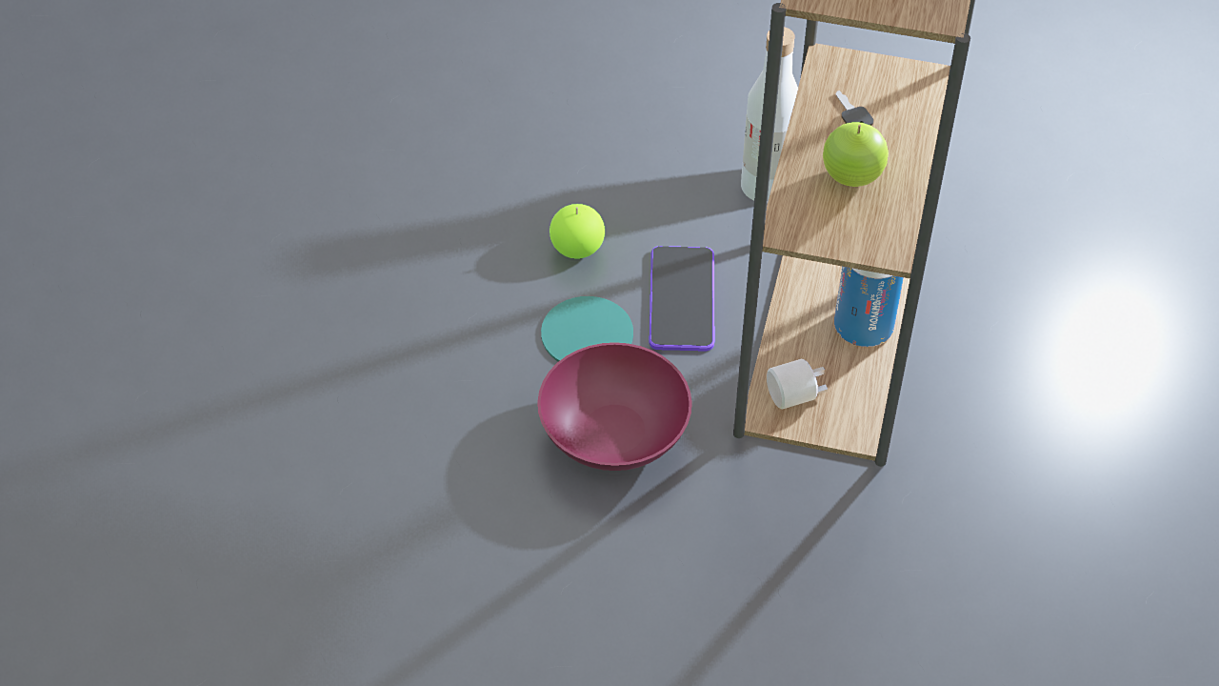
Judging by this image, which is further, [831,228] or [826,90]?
[826,90]

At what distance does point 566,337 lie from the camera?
6.854 ft

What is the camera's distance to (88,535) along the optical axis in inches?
75.95

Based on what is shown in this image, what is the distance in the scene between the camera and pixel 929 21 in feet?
5.079

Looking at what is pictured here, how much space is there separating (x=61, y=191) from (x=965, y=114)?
1.080 meters

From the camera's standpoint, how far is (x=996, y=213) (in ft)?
7.262

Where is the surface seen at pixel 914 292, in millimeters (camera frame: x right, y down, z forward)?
(283, -46, 1771)

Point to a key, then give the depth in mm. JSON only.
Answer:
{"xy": [853, 111], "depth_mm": 1890}

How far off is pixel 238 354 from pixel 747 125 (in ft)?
2.037

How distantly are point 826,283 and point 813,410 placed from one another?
0.179 m

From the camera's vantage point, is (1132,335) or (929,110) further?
(1132,335)

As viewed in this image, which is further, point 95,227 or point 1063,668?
point 95,227

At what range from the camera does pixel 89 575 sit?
190.0 cm

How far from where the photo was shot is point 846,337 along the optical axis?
81.63 inches

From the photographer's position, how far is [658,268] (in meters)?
2.148

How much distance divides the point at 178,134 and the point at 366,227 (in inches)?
11.03

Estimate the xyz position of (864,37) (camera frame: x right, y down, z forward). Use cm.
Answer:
(32.1, -38.4, 240.4)

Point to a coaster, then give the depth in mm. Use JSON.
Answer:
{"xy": [584, 325], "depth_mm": 2100}

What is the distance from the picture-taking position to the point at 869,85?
191.9cm
